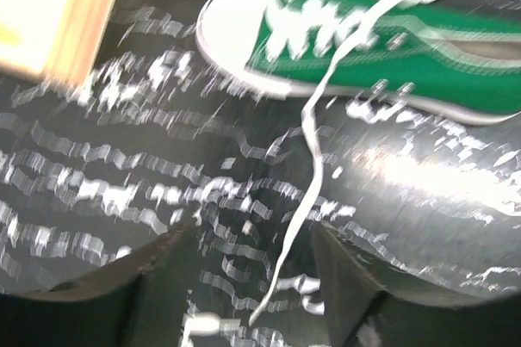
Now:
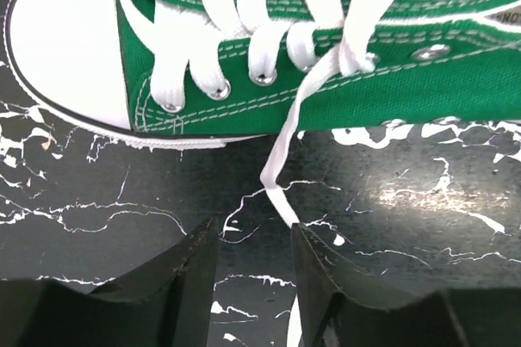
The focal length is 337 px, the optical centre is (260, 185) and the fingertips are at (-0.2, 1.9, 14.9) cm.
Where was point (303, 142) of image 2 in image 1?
[328, 110]
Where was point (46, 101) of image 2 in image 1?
[202, 48]
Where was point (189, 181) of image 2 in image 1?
[258, 116]
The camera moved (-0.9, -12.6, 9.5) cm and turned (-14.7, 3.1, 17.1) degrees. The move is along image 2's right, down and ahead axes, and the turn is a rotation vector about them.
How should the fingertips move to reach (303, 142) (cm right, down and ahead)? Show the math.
Match in image 1: (328, 110)
Lens distortion: small
Without the rotation = (328, 110) rotated by (14.7, -3.1, -17.1) degrees = (274, -3)
Disparity in y = -3 - 142 = -145 px
Pixels from centre = -3 - 185 = -188 px
Depth = (focal length * move down - pixels from centre * move ahead) / disparity = (337 * (-12.6) - (-188) * 9.5) / (-145) = (-4246.2 - (-1786)) / (-145) = -2460.2 / (-145) = 17.0 cm
Right of the camera = (x - centre x) * depth / focal length = (303 - 260) * 17.0 / 337 = 2.2 cm
Down from the camera = (y - centre y) * depth / focal length = (142 - 185) * 17.0 / 337 = -2.2 cm
From the fingertips = (right, down, depth) - fingertips = (2.2, -2.2, 17.0) - (-0.2, 1.9, 14.9) = (2.4, -4.1, 2.1) cm
Between the fingers? no
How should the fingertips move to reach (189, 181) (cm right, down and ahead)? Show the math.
Match in image 1: (258, 116)
Lens distortion: small
Without the rotation = (258, 116) rotated by (14.7, -3.1, -17.1) degrees = (203, 27)
Disparity in y = 27 - 181 = -154 px
Pixels from centre = 27 - 185 = -158 px
Depth = (focal length * move down - pixels from centre * move ahead) / disparity = (337 * (-12.6) - (-158) * 9.5) / (-154) = (-4246.2 - (-1501)) / (-154) = -2745.2 / (-154) = 17.8 cm
Right of the camera = (x - centre x) * depth / focal length = (189 - 260) * 17.8 / 337 = -3.8 cm
Down from the camera = (y - centre y) * depth / focal length = (181 - 185) * 17.8 / 337 = -0.2 cm
From the fingertips = (right, down, depth) - fingertips = (-3.8, -0.2, 17.8) - (-0.2, 1.9, 14.9) = (-3.6, -2.1, 2.9) cm
Between the fingers? no
